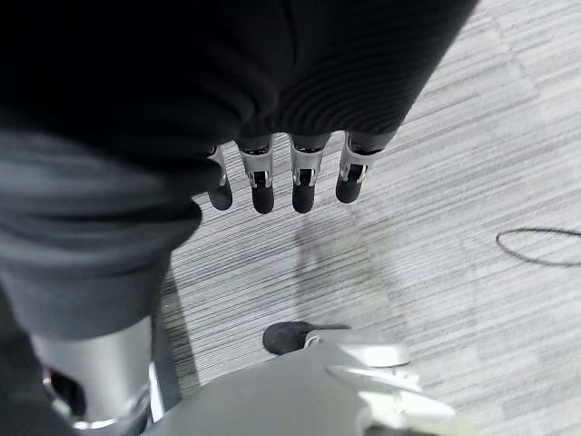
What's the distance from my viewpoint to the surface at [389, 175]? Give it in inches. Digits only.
22

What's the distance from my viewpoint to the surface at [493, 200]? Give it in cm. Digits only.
54

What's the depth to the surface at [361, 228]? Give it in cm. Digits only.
56

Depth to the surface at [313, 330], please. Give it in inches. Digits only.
20

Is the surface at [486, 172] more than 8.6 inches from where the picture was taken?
yes

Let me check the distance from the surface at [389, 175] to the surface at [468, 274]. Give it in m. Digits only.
0.23

